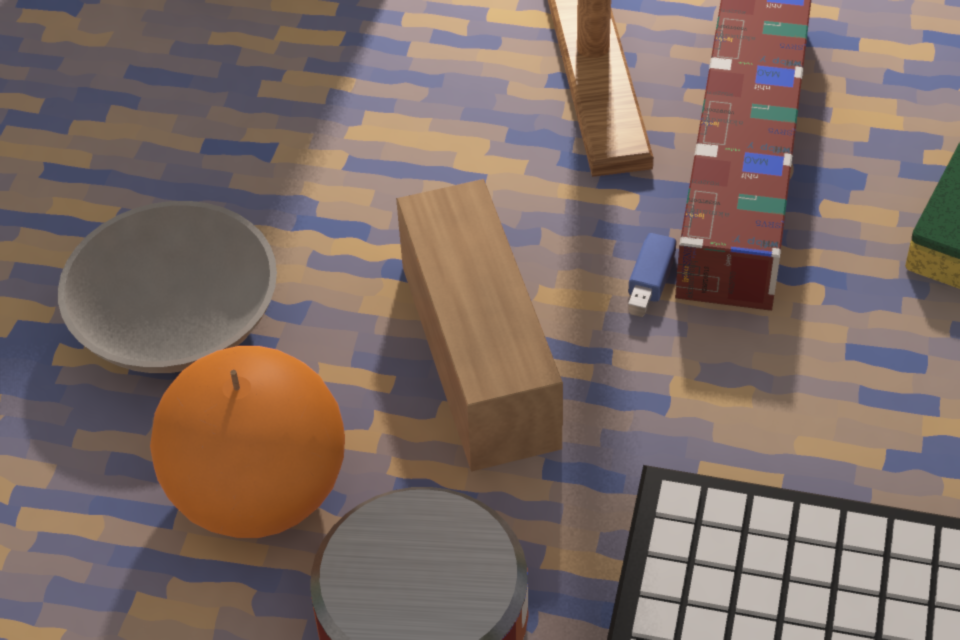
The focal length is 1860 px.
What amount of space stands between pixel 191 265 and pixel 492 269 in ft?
0.502

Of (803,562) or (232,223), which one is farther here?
(232,223)

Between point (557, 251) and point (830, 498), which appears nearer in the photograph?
point (830, 498)

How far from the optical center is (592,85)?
3.042 feet

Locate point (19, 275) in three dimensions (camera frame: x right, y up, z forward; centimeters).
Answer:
(-21.6, 2.1, 87.4)

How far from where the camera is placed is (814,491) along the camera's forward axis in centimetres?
78.5

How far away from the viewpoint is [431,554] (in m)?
0.729

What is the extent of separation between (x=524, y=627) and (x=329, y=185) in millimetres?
269

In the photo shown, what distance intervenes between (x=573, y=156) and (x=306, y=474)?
25.3 cm

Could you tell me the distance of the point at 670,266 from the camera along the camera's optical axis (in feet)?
2.821

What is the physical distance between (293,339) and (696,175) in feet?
0.650

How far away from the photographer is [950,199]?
853mm

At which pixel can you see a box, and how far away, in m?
[744, 155], 0.857 m

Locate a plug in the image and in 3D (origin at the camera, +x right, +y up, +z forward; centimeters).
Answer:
[650, 272], at (7.8, 2.2, 84.9)

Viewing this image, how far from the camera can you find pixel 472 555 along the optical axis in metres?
0.728

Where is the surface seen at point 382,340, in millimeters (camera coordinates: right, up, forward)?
(-44, -9, 843)

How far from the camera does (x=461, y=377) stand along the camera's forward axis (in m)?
0.768

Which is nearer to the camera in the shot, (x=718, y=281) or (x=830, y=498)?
(x=830, y=498)

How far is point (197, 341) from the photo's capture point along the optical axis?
841 mm
